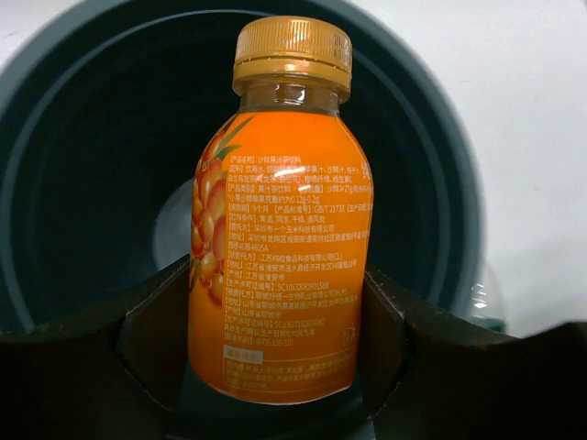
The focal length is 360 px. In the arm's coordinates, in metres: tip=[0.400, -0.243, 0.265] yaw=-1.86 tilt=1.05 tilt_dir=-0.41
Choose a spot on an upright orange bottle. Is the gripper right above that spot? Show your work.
Upright orange bottle: at (284, 238)
Where the gripper would land: (273, 263)
Error right in the picture ≈ -0.006 m, after correcting for the viewing angle (in raw pixels, the point is right of the landing spot)
Error up in the picture ≈ 0.006 m
Picture right, in the arm's axes = (cos(yaw), sin(yaw)) = (cos(-1.86), sin(-1.86)) = (-0.285, -0.958)
Picture up, in the arm's axes = (-sin(yaw), cos(yaw)) = (0.958, -0.285)
Move = error right * picture right + error up * picture up = -0.006 * (-0.285, -0.958) + 0.006 * (0.958, -0.285) = (0.007, 0.004) m
Goal = tip + move = (0.400, -0.243) + (0.007, 0.004) = (0.407, -0.239) m
Length of the move = sqrt(0.007^2 + 0.004^2) = 0.008 m
Lined up (within 0.02 m)? 0.008 < 0.02, so yes
